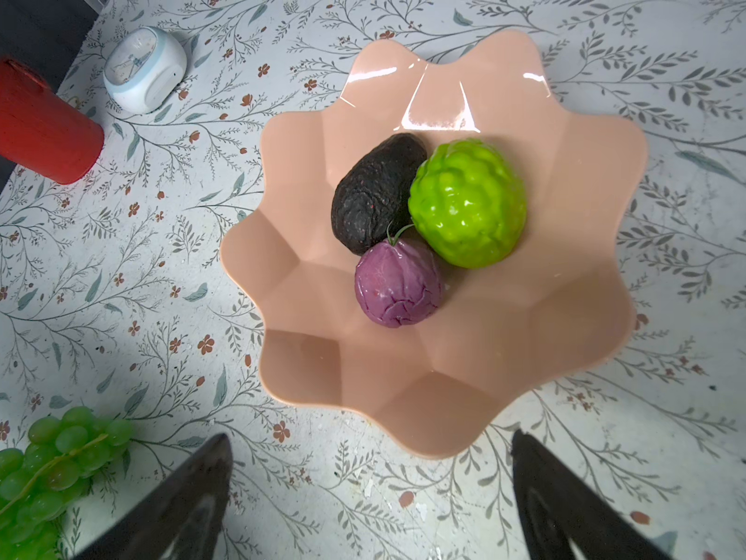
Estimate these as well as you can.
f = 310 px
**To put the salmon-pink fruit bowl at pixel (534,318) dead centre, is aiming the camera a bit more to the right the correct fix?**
yes

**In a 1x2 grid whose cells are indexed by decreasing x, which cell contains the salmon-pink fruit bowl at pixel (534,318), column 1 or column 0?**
column 0

